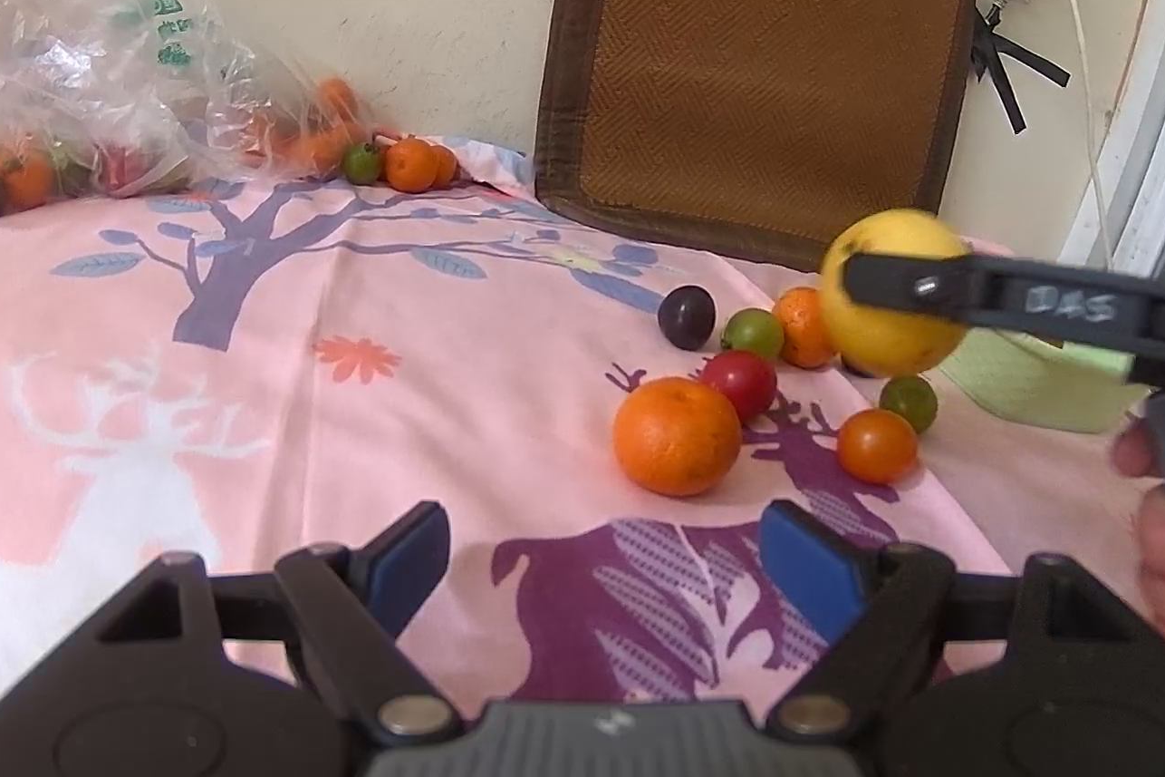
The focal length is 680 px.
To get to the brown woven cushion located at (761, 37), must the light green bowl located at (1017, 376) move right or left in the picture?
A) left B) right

A) left

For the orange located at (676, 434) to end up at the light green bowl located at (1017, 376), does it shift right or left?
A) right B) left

A) right

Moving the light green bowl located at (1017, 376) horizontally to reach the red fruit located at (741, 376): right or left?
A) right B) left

B) left

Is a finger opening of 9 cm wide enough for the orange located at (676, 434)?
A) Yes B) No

A) Yes

